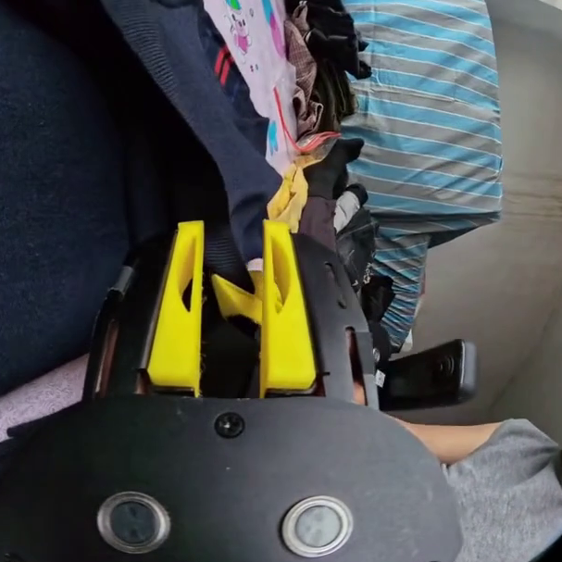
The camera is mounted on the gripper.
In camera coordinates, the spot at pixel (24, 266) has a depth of 10.3cm.
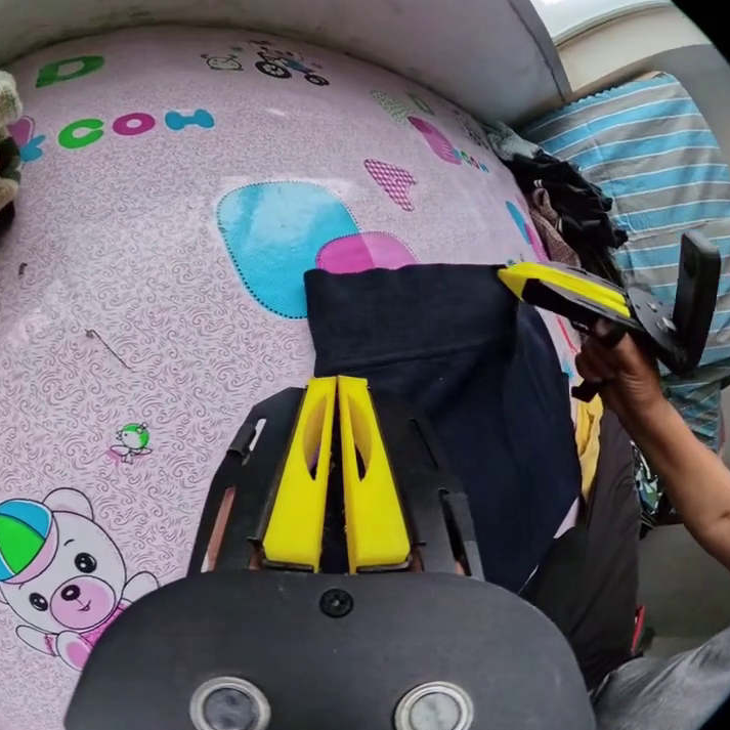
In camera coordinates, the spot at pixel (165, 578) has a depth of 13.5cm.
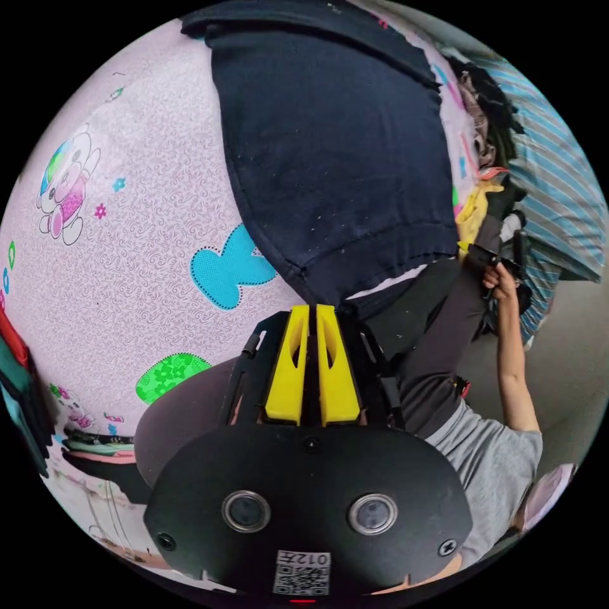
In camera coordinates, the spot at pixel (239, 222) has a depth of 22.1cm.
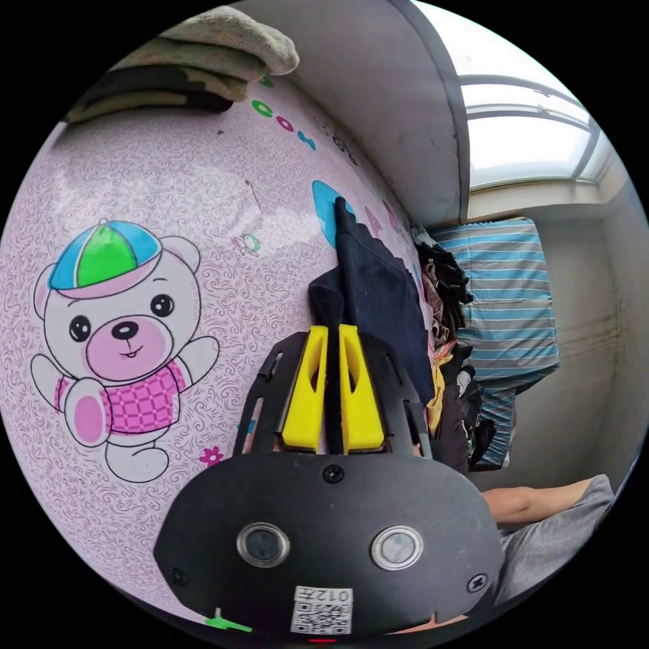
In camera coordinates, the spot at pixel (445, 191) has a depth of 100.9cm.
